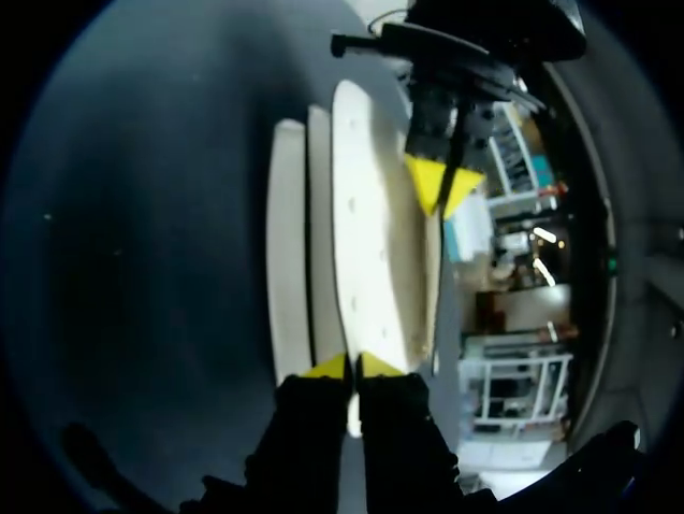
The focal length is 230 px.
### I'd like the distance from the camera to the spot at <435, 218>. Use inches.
Looks like 5.6 inches.

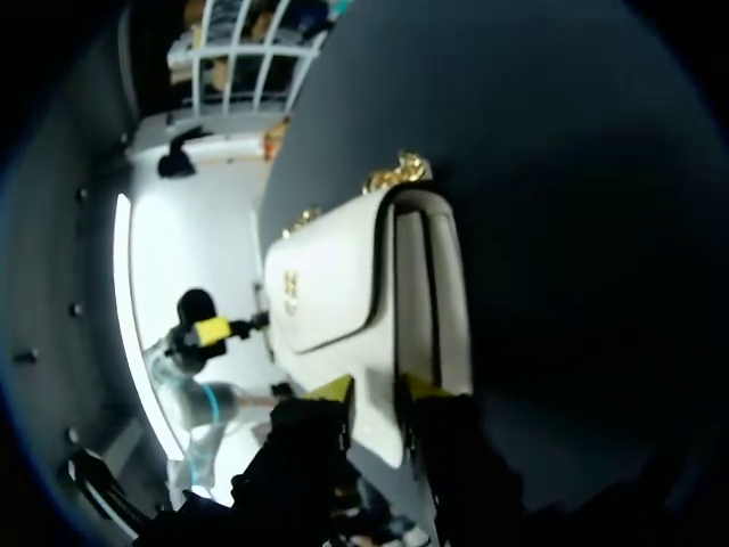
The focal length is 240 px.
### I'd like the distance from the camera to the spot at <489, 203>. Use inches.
Looks like 3.8 inches.

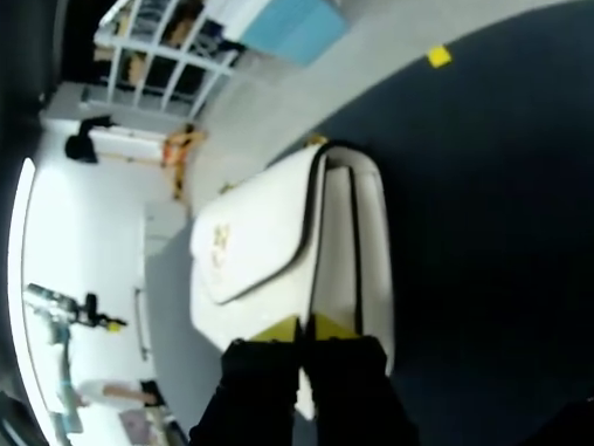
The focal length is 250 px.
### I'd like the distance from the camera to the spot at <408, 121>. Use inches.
Looks like 5.5 inches.

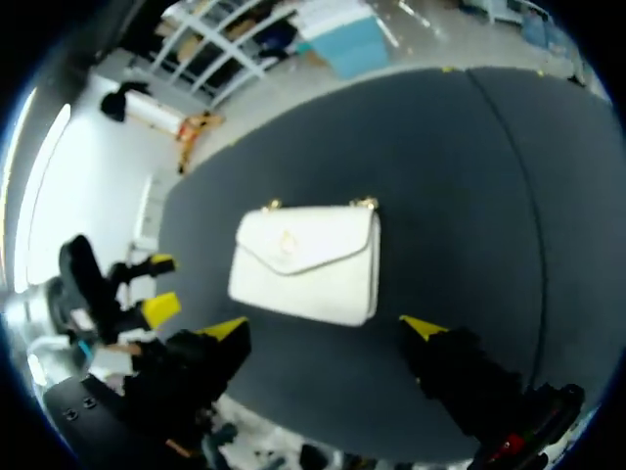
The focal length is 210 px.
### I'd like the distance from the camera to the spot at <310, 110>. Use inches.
Looks like 14.9 inches.

